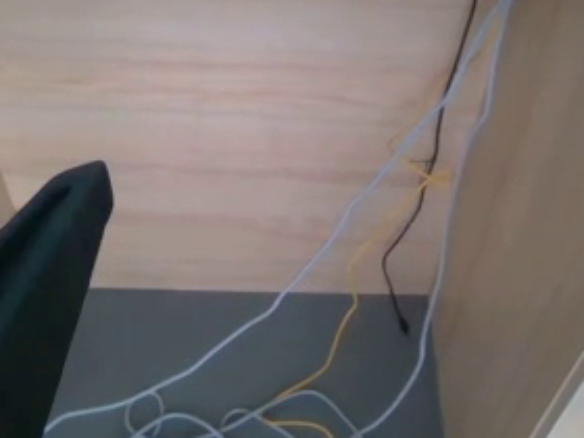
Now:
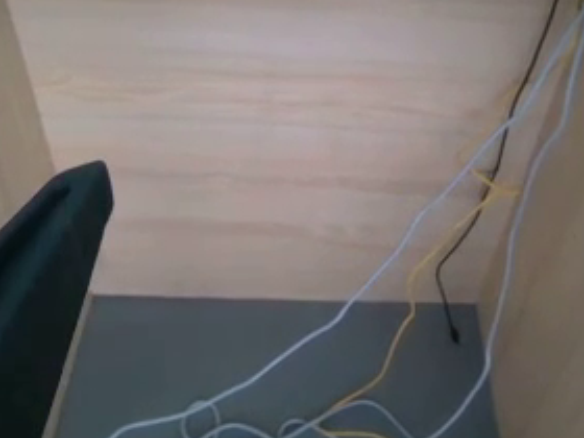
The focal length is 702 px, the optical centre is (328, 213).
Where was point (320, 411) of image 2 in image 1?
[264, 401]
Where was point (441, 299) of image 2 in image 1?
[387, 290]
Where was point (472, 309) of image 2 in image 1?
[423, 301]
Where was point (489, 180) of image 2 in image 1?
[423, 169]
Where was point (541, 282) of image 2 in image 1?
[474, 271]
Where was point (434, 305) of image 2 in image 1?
[380, 296]
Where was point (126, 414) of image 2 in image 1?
[70, 403]
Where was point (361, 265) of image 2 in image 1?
[309, 256]
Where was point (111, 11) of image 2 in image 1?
[38, 1]
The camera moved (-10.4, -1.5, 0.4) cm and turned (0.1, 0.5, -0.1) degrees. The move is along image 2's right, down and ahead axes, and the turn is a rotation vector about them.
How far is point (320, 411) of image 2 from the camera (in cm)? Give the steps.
Same point in image 1: (264, 401)
Lens distortion: small
Without the rotation = (264, 401) rotated by (-0.1, -0.5, 0.1) degrees = (257, 402)
Disparity in x = 257 − 320 = -63 px
Pixels from centre = 257 − 328 = -71 px
Depth = (focal length × move right − pixels from centre × move ahead) ÷ disparity = (702 × (-10.4) − (-71) × 0.4) ÷ (-63) = (-7300.8 − (-28.4)) ÷ (-63) = -7272.4 ÷ (-63) = 115.4 cm
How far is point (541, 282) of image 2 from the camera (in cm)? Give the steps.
Same point in image 1: (474, 271)
Lens distortion: small
Without the rotation = (474, 271) rotated by (-0.1, -0.5, 0.1) degrees = (468, 272)
Disparity in x = 468 − 541 = -73 px
Pixels from centre = 468 − 328 = 140 px
Depth = (focal length × move right − pixels from centre × move ahead) ÷ disparity = (702 × (-10.4) − 140 × 0.4) ÷ (-73) = (-7300.8 − 56) ÷ (-73) = -7356.8 ÷ (-73) = 100.8 cm
